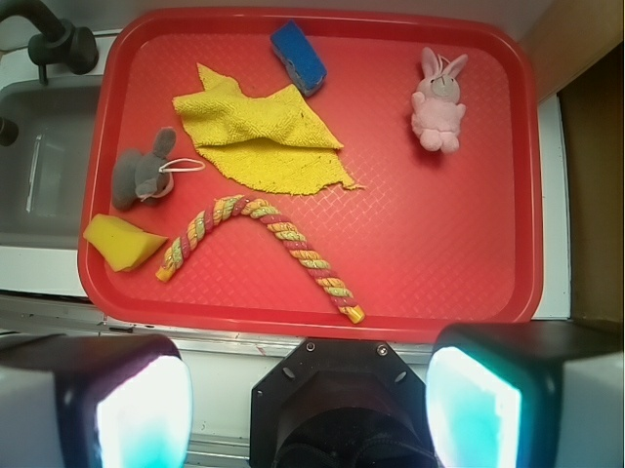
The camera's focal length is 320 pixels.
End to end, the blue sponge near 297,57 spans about 7.2 centimeters.
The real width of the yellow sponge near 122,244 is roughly 5.9 centimeters.
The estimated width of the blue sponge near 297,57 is 3.2 centimeters.
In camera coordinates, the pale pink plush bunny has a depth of 28.7 centimeters.
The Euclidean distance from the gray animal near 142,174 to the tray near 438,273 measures 27.9 centimeters.
